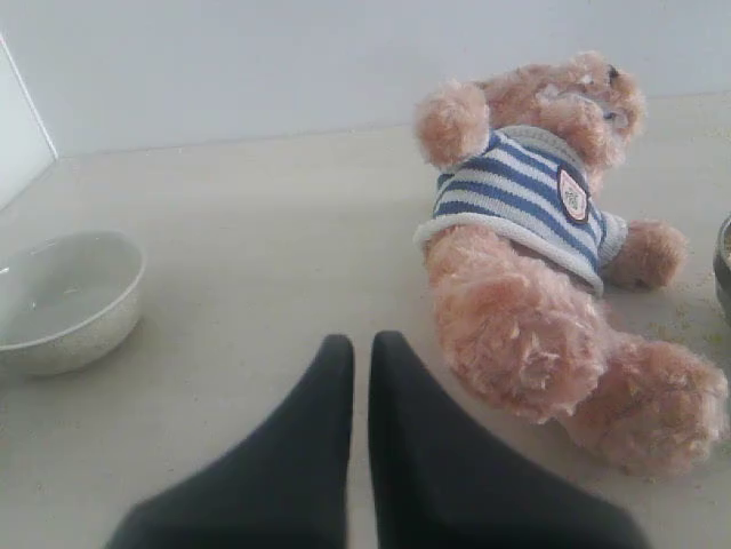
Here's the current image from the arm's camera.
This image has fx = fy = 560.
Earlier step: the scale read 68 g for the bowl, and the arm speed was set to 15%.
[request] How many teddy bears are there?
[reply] One teddy bear
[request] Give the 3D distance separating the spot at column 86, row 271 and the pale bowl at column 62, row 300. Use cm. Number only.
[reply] 2.8
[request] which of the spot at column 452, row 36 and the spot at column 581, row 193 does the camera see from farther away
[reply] spot at column 452, row 36
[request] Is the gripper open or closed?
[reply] Almost fully closed
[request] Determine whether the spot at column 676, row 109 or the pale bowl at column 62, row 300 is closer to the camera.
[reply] pale bowl at column 62, row 300
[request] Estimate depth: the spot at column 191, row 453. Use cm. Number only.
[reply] 32.8
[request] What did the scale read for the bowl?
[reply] 68 g
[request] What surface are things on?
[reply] They are on a plain, light-coloured flat surface.
